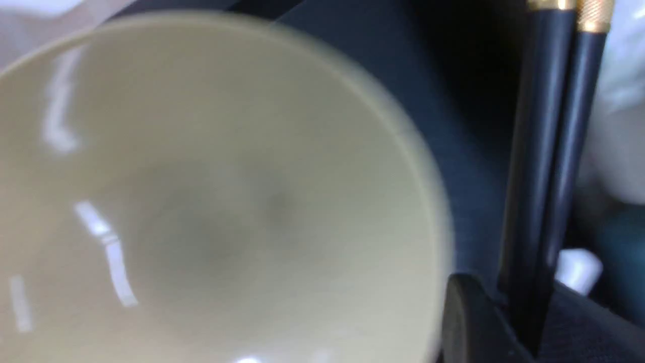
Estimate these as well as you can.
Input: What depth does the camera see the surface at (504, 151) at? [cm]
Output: roughly 28.9 cm
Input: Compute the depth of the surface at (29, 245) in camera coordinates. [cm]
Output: roughly 21.5 cm
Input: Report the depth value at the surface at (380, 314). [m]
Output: roughly 0.230 m
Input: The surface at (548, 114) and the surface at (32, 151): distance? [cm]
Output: roughly 20.1 cm
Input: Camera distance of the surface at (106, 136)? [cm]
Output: roughly 20.9 cm
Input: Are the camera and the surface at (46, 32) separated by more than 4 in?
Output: yes
